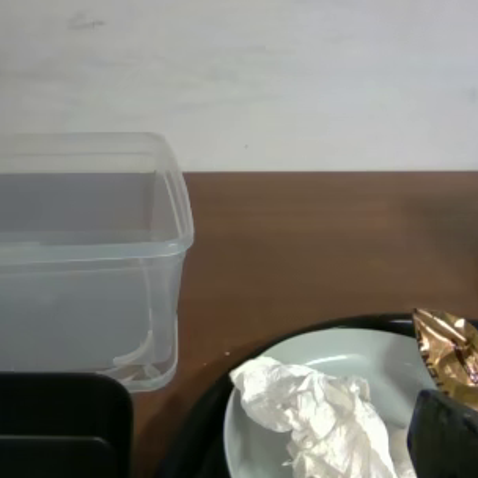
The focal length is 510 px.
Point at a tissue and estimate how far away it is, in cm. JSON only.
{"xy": [307, 403], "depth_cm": 27.9}
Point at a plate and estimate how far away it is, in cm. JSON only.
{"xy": [370, 354], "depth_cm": 33.7}
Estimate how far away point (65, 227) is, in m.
0.480
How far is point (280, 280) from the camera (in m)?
0.437
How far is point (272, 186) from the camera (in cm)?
60.0
